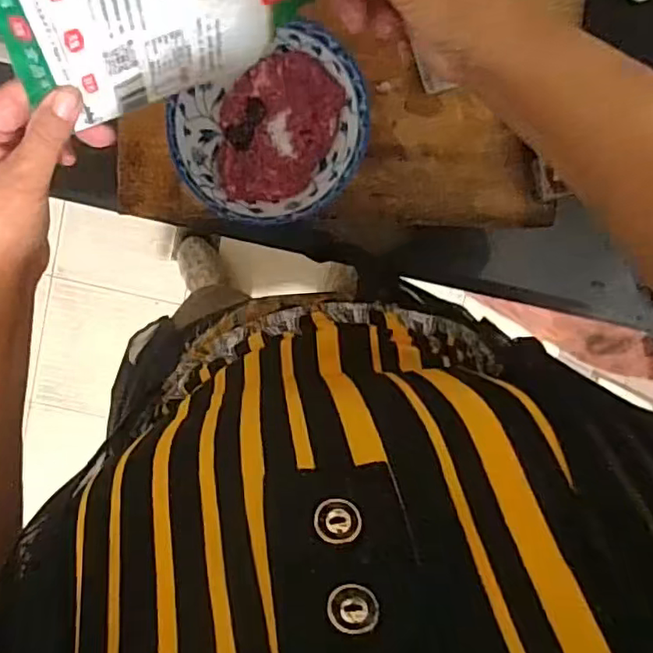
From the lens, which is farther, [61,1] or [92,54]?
[92,54]

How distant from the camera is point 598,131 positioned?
30.3cm

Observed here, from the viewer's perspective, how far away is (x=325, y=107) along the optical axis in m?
0.473

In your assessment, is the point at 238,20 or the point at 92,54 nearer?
the point at 92,54

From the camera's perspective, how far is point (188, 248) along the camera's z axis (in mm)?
1232

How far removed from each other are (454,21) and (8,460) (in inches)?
13.19

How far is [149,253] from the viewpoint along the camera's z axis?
1243mm

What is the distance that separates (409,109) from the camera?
0.518 meters

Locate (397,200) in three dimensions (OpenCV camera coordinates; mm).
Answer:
(56, -111, 535)

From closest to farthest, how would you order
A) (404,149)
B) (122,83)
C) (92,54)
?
(92,54) < (122,83) < (404,149)

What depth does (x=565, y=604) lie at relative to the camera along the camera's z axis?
0.183 meters

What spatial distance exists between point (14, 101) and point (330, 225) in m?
0.301

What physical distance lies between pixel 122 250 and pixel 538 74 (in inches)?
42.49

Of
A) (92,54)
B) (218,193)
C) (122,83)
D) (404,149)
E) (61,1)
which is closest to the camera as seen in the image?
(61,1)

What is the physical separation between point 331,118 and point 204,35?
0.605 feet

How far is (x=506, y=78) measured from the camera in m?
0.306

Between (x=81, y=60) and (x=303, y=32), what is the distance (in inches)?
8.43

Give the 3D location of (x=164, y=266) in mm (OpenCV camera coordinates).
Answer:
(-356, -132, 1257)

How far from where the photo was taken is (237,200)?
18.89 inches

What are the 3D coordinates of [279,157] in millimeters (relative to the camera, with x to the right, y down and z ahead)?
(-40, -135, 473)

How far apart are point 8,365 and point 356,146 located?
0.294m

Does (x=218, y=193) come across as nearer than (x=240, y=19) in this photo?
No

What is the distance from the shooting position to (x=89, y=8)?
0.824 ft
